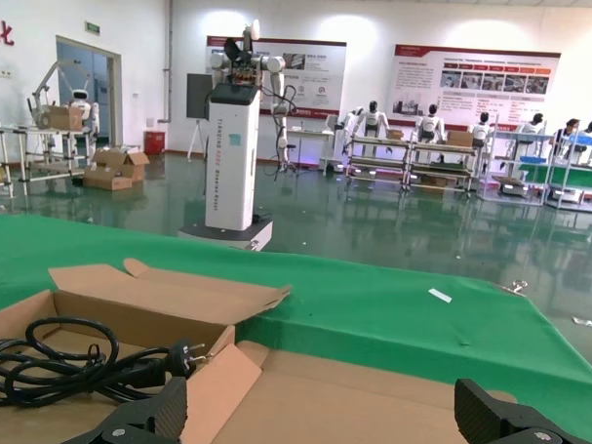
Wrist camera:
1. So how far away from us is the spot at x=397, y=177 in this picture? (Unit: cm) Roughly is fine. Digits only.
610
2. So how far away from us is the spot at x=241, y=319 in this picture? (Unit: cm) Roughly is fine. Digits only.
46
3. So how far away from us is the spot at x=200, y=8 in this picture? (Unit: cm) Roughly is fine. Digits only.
649
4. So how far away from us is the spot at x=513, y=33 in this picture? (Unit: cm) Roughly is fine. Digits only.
581
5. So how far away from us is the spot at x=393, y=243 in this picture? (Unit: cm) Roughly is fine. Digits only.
352
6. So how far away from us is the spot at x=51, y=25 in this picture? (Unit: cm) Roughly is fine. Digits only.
495
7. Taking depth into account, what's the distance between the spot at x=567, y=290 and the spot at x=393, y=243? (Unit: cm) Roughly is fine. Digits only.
135
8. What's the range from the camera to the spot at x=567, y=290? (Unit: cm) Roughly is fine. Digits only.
279
